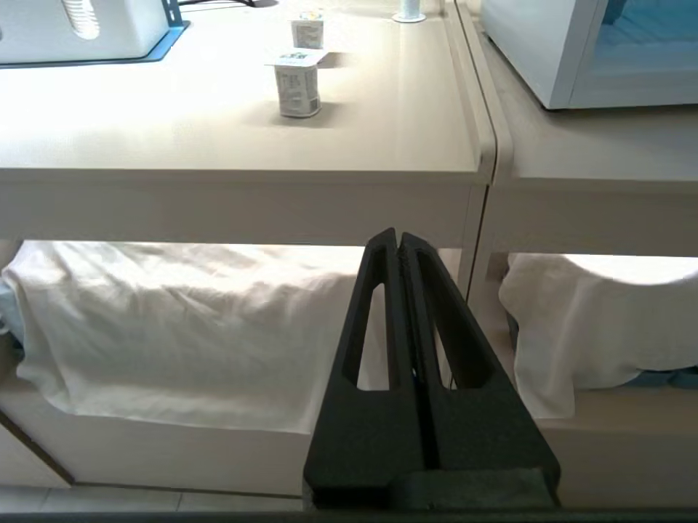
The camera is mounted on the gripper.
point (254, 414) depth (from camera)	32.4 inches
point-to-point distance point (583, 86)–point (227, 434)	31.1 inches
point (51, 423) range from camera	36.0 inches
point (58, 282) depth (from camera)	32.8 inches
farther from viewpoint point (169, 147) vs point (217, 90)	Point (217, 90)
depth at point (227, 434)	34.5 inches
